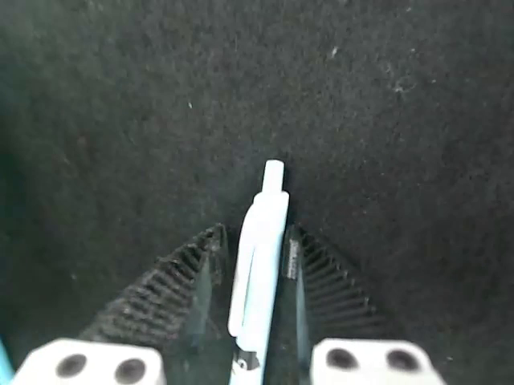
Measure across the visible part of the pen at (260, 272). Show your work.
Actual size ≈ 1.4 cm
Endpoints: (235, 269), (277, 275)
Size in the image = √((277 - 235)² + (275 - 269)²) = 42 px
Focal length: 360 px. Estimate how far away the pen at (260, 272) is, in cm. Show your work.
Depth = focal length · actual size / size in the image = 360 · 1.4 / 42 = 12.0 cm
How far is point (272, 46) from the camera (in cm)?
11.1
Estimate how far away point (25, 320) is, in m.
0.146
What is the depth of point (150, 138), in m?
0.120
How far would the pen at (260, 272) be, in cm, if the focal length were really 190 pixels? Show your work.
Depth = focal length · actual size / size in the image = 190 · 1.4 / 42 = 6.3 cm
